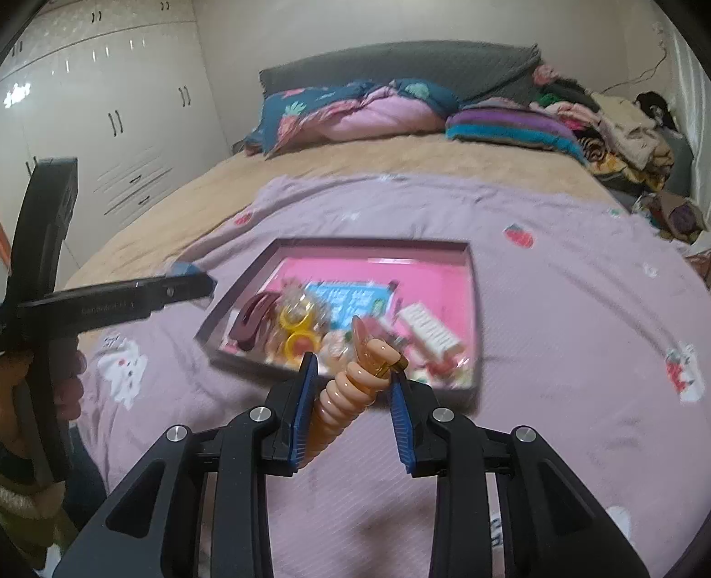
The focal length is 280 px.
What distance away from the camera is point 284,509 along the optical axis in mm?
175

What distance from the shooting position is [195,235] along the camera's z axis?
2.146ft

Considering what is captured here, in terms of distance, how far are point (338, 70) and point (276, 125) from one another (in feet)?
3.174

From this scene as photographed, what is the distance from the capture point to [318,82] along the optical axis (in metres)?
1.707

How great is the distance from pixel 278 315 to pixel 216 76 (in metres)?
3.025

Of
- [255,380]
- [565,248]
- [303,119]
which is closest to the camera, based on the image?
[255,380]

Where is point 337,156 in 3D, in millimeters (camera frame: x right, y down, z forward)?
(-67, -521, 1014)

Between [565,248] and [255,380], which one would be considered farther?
[565,248]

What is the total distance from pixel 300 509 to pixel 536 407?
0.227 metres

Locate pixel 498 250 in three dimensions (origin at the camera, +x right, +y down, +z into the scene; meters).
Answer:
(0.220, -0.060, 0.391)

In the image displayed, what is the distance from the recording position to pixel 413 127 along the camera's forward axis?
114.9 cm

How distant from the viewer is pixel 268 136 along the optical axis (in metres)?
1.243

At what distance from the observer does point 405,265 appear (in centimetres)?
39.9

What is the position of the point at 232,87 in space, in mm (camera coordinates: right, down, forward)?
(-1202, -1990, 2030)

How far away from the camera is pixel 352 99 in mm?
1122

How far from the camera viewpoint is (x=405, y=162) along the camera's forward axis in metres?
0.813

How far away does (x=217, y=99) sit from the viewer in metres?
2.144

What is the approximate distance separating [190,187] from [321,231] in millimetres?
1125

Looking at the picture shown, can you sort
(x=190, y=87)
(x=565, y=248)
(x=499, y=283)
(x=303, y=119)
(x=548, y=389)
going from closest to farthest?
(x=548, y=389) < (x=499, y=283) < (x=565, y=248) < (x=303, y=119) < (x=190, y=87)

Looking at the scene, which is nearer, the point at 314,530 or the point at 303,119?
the point at 314,530

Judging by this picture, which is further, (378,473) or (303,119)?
(303,119)

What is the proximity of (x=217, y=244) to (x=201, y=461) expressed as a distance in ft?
1.778

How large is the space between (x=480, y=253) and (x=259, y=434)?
39.9cm
